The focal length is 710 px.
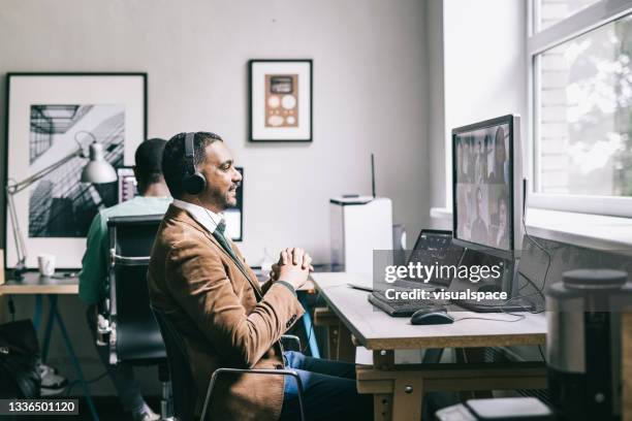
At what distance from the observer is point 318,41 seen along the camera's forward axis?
3789 millimetres

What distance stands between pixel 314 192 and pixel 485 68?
1.10 meters

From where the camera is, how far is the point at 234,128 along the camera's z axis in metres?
3.78

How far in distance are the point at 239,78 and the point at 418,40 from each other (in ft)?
3.26

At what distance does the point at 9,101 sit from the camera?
12.2ft

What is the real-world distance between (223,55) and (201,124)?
39 centimetres

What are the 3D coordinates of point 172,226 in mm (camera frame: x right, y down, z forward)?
(-369, 41, 1817)

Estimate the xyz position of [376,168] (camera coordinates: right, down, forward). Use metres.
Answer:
(0.33, -0.23, 3.83)

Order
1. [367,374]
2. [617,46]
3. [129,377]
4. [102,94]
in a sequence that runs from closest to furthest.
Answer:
[367,374], [617,46], [129,377], [102,94]

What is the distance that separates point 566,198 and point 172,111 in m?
2.06

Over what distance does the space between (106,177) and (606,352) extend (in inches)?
109

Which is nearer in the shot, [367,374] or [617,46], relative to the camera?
[367,374]

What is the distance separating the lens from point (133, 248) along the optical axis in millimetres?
2576

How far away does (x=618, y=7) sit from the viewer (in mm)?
2391

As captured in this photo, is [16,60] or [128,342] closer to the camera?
[128,342]

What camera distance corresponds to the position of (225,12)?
3.77 m

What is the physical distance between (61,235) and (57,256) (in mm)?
112

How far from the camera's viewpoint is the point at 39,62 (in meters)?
3.75

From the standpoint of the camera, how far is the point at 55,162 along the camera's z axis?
3729mm

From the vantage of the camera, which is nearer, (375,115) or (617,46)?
(617,46)

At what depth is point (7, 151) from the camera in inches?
147

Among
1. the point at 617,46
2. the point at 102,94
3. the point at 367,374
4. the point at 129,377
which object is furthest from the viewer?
the point at 102,94

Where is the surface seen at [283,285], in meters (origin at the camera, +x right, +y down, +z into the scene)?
(-0.09, 0.20, 1.90)
